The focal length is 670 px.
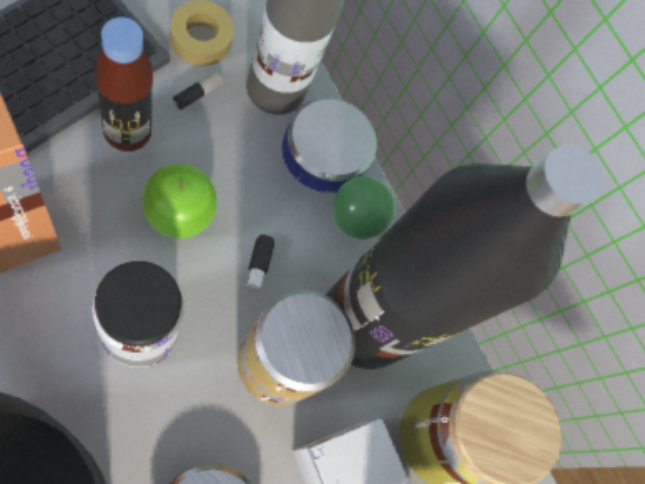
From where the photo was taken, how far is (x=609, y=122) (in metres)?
0.848

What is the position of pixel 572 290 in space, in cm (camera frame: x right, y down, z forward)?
(35.6, 7.1, 101.2)

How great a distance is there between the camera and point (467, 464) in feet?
1.592

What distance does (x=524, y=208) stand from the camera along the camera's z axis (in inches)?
13.64

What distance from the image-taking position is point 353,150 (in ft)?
2.064

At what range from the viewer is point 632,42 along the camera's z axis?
2.568ft

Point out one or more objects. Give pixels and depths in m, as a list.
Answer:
- plug [260,260]: 0.595 m
- bottle [303,4]: 0.524 m
- battery [198,90]: 0.635 m

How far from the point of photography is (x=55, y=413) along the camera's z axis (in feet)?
1.706

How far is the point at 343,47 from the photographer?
51.84 inches

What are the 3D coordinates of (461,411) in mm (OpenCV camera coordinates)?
(98, 122, 491)

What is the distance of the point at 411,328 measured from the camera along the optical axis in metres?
0.461
